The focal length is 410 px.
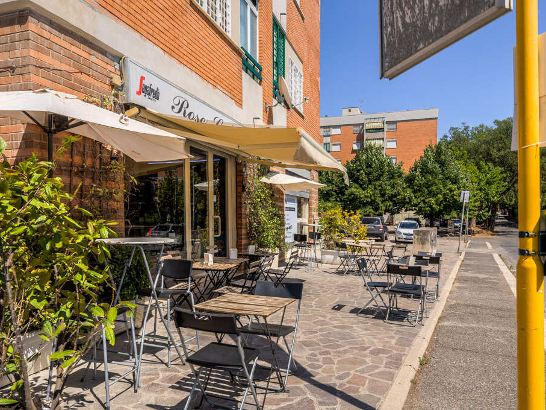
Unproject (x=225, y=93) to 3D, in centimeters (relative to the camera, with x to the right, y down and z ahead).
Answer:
(-109, -254, 936)

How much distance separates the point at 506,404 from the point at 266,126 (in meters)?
4.04

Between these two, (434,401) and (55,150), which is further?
(55,150)

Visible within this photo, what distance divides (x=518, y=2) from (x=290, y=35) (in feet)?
43.5

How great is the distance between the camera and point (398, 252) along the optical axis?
18.7m

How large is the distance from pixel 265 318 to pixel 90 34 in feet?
13.5

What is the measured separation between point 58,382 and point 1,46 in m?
3.68

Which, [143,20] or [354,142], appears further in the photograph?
[354,142]

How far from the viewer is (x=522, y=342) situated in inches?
90.5

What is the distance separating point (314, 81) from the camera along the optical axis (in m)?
17.8

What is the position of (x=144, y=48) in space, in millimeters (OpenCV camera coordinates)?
(-1964, -2392, 6249)

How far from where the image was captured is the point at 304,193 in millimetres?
17307

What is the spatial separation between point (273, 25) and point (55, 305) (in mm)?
11769

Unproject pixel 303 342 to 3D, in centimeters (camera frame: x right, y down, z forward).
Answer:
(38, 175, 522)

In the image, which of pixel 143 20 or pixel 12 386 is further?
pixel 143 20

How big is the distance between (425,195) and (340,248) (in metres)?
26.3

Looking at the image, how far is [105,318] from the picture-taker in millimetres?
2483

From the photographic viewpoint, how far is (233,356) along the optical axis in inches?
133

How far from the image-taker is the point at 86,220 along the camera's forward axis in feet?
16.4

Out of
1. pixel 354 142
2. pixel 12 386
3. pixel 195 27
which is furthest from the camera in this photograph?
pixel 354 142

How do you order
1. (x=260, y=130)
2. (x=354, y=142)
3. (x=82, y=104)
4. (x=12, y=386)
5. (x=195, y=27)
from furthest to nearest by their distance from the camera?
(x=354, y=142) → (x=195, y=27) → (x=260, y=130) → (x=82, y=104) → (x=12, y=386)

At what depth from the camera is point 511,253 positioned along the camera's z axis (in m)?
19.9

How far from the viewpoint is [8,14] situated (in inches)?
171
